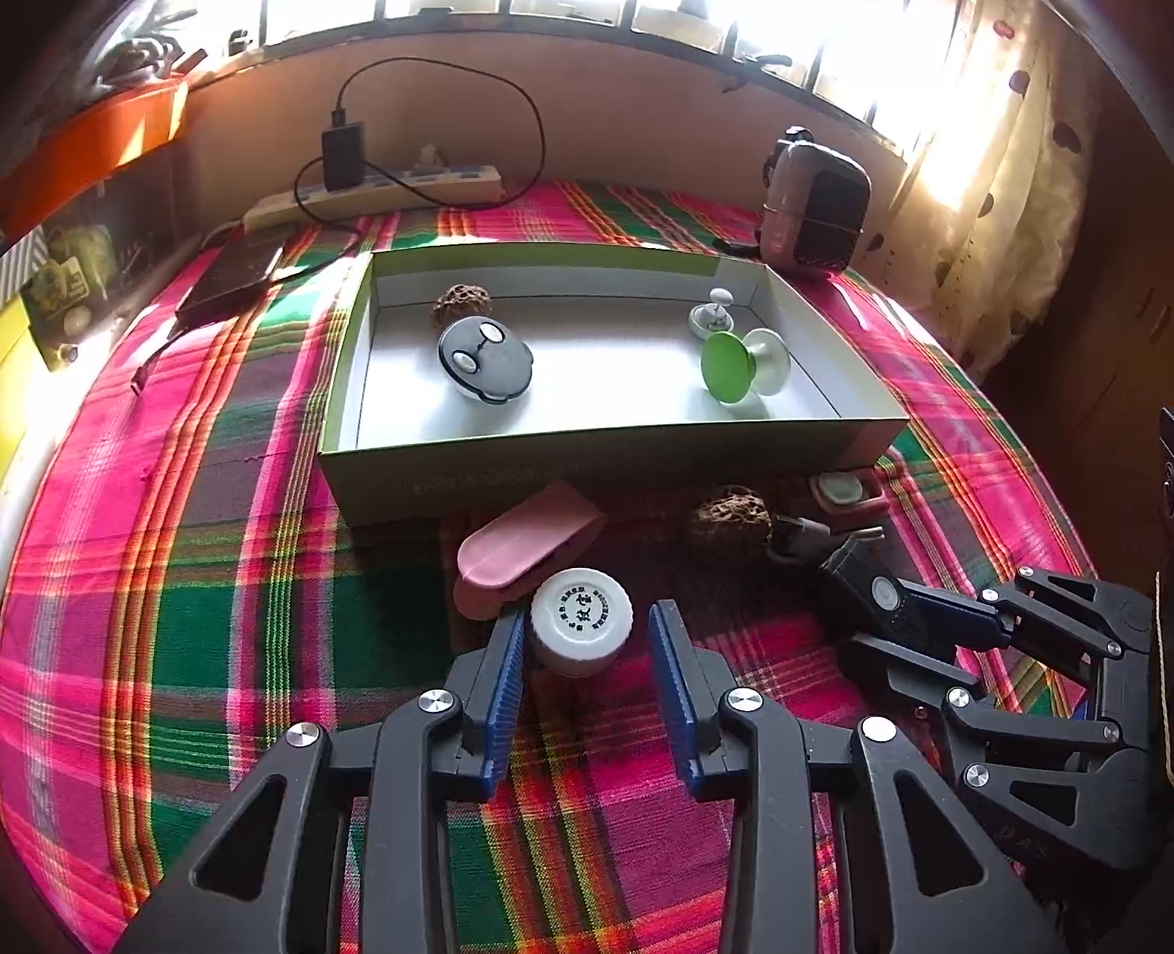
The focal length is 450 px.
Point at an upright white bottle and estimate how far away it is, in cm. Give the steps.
Pixel: (580, 621)
Edge pixels: (581, 568), (581, 676)
Span in pixels = 676 − 568 = 108 px
True span ≈ 2.8 cm
Depth = focal length × true span ÷ span in pixels = 450 × 2.8 ÷ 108 = 11.7 cm
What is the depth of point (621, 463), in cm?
14.4
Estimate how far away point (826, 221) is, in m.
0.302
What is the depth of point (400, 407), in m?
0.170
